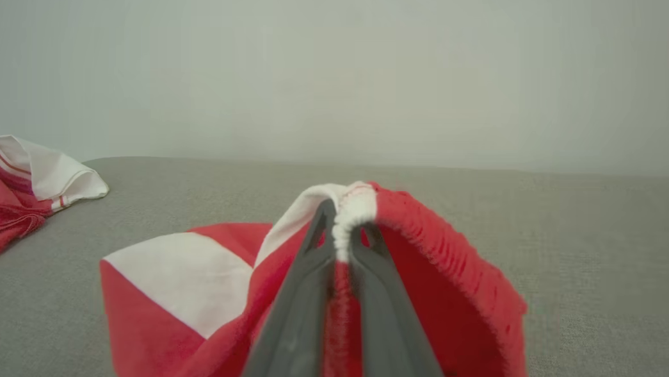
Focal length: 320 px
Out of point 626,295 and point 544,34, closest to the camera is point 626,295.
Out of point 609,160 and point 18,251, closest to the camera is point 18,251.
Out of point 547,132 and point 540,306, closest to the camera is point 540,306.
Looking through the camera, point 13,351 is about 238 mm away.
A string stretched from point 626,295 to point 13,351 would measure 440 mm.
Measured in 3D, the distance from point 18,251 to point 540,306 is 485 mm.
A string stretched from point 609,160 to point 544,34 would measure 212 mm.
